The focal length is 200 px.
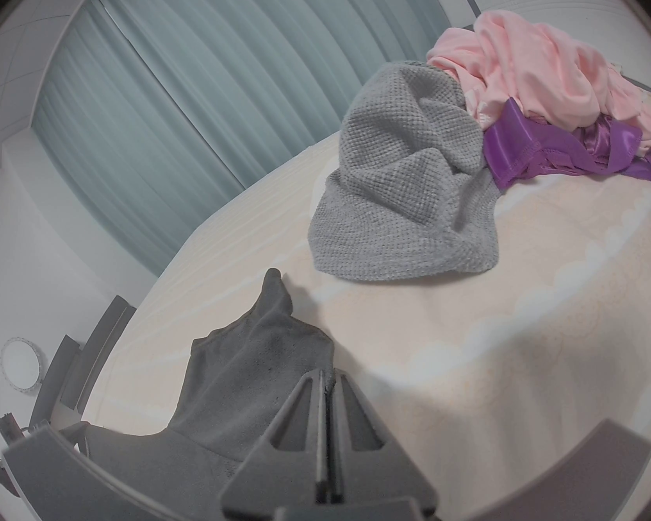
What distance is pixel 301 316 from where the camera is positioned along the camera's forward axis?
147 millimetres

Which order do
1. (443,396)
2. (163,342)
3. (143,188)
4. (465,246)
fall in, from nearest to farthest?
1. (443,396)
2. (465,246)
3. (163,342)
4. (143,188)

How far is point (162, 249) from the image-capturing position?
5.626 feet

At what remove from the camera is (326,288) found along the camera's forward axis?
0.155 m

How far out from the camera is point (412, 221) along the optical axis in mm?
110

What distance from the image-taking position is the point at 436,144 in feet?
0.338

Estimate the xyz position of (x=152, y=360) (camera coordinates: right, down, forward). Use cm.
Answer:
(-28.2, 16.0, 24.1)

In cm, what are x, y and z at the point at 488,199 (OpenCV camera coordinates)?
(12.0, -4.6, 12.1)

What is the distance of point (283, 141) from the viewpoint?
1136mm

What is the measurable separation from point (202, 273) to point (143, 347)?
0.682 ft

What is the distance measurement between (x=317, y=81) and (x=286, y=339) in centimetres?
132.9

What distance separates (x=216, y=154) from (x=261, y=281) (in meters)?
1.367

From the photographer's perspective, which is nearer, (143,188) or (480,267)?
(480,267)

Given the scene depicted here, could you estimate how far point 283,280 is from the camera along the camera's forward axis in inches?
7.65

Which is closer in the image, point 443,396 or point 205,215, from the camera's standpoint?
point 443,396

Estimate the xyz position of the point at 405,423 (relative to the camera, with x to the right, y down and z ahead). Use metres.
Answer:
(0.035, 0.069, 0.068)

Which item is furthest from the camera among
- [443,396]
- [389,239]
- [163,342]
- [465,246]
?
[163,342]

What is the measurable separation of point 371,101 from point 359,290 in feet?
0.408

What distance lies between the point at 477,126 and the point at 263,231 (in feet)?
1.028

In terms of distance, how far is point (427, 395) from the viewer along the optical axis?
0.072 m

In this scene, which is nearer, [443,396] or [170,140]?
[443,396]

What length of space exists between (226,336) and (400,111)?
20.9 cm

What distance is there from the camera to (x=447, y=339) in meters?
0.085
